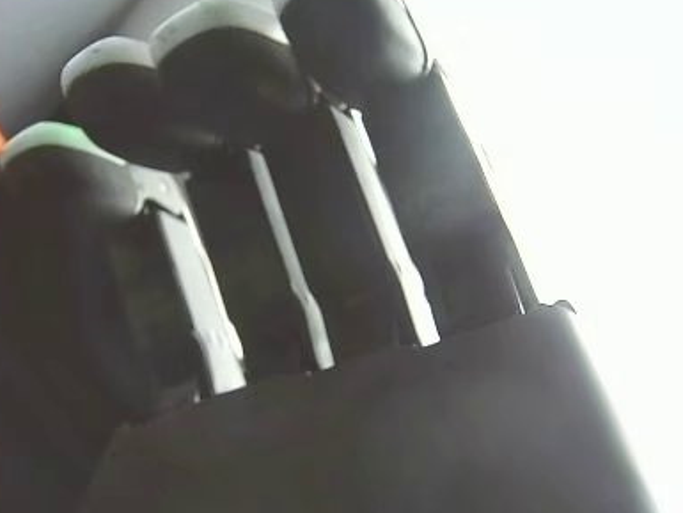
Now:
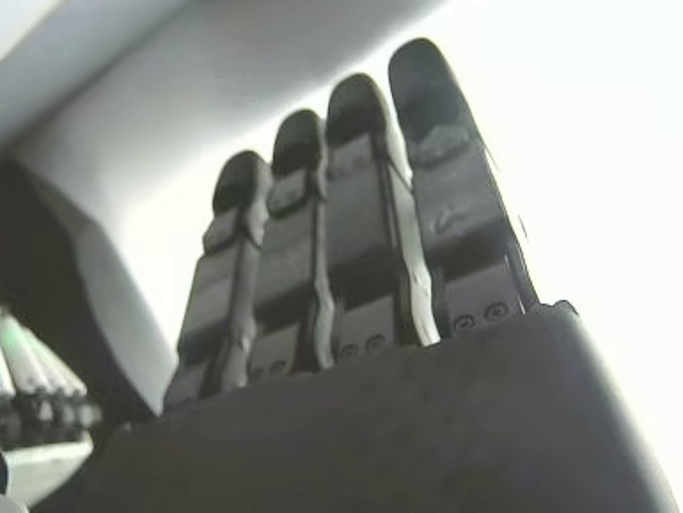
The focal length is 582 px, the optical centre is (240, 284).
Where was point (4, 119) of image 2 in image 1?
[63, 29]
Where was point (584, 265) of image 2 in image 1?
out of view
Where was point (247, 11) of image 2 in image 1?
out of view
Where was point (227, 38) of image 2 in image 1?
out of view
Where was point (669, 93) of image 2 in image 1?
out of view
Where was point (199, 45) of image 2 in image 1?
out of view
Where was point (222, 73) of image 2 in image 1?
out of view
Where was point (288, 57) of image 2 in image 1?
out of view
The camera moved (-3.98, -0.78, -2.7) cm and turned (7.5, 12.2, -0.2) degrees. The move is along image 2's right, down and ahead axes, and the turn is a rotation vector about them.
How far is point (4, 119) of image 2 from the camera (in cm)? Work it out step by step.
In image 1: (63, 29)
Lens distortion: small
Corrected for the turn = (63, 29) rotated by (-7.5, -12.2, 0.2) degrees = (-70, 96)
Parallax in x = -70 − 4 = -74 px
Pixels from centre = -70 − 240 = -310 px
Depth = (focal length × move right − pixels from centre × move ahead) ÷ parallax = (582 × (-3.98) − (-310) × (-2.7)) ÷ (-74) = (-2316.36 − 837) ÷ (-74) = -3153.36 ÷ (-74) = 42.6 cm
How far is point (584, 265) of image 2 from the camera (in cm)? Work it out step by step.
In image 1: out of view, so can't triangulate
Depth by eye ≈ 38.9 cm
